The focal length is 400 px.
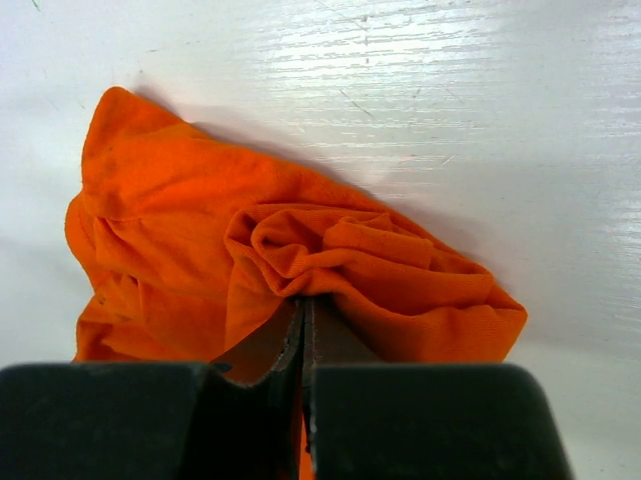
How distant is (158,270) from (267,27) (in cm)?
10.3

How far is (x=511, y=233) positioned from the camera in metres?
0.124

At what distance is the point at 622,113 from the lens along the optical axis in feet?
0.328

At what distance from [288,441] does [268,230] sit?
79 mm

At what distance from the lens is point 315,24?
12.4 centimetres

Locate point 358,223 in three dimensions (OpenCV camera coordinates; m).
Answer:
(0.012, -0.006, 0.130)

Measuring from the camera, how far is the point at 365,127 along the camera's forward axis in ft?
0.428

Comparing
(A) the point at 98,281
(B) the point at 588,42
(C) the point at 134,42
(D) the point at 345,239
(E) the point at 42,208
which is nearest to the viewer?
(B) the point at 588,42

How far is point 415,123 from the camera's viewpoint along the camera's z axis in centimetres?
12.3

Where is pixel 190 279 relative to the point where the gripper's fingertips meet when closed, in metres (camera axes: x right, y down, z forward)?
(-0.048, -0.004, 0.011)

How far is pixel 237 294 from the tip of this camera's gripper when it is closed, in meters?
0.027

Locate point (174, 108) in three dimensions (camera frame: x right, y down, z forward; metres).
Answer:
(-0.060, -0.055, 0.161)

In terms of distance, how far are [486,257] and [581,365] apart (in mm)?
48

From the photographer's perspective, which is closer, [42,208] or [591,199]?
[591,199]

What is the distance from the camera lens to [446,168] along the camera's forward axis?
0.408ft

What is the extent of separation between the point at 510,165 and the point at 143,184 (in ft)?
0.435

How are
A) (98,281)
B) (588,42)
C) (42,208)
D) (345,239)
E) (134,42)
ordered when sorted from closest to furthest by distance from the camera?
(588,42) → (345,239) → (134,42) → (98,281) → (42,208)

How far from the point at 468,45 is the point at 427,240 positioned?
5.7 centimetres

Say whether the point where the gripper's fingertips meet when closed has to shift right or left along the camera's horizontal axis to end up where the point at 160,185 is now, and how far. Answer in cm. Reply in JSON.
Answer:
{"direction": "left", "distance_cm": 5.8}

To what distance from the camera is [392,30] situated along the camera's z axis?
0.379 feet

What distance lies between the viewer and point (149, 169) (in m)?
0.154

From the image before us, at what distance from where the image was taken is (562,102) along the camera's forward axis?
0.104m

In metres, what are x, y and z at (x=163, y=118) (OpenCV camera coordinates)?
(-0.064, -0.050, 0.159)

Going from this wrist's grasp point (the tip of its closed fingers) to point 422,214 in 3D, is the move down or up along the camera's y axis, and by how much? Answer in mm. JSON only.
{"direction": "up", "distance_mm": 29}

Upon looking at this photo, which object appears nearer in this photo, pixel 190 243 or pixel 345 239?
pixel 345 239

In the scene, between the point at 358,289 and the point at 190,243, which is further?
the point at 190,243

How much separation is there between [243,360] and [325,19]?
0.341ft
